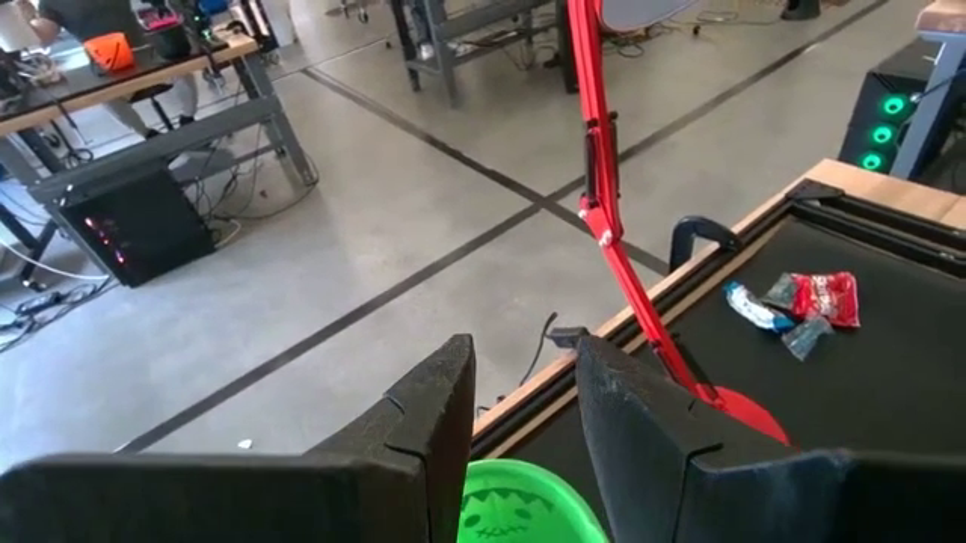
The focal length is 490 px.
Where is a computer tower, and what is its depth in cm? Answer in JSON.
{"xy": [136, 220], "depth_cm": 243.1}
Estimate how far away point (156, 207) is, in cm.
245.3
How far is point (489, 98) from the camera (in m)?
3.565
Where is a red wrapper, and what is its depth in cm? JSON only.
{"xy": [826, 294], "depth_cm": 61.0}
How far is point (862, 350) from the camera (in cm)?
56.2
